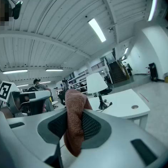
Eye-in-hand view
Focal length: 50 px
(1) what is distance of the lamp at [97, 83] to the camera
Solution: 50.2 cm, roughly.
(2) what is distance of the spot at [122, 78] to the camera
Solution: 438.1 cm, roughly.
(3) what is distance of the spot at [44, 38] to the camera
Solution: 105.3 cm, roughly.
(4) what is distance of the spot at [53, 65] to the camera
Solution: 304.5 cm, roughly.
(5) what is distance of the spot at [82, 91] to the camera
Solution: 412.5 cm, roughly.
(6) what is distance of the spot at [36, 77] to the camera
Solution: 334.2 cm, roughly.
